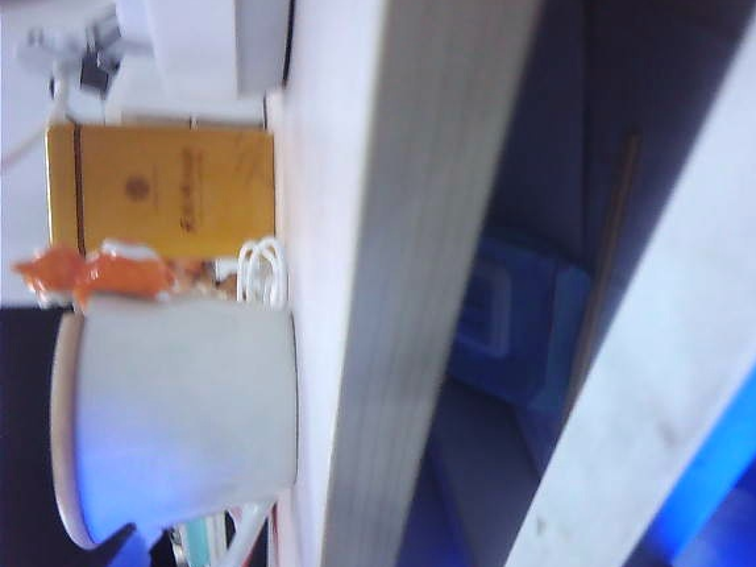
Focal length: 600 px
Operator: find the forward offset of the mug at column 178, row 422 from the fingertips along the gripper's axis
Measure in m.
Robot: 0.093 m.
Operator: Determine whether the mug at column 178, row 422 is positioned to the right of the gripper in the frame. Write 1 for yes and 0 for no.
Robot: 0
Operator: fingers to the yellow box at column 160, row 190 how far
Measure in m.
Robot: 0.337 m.
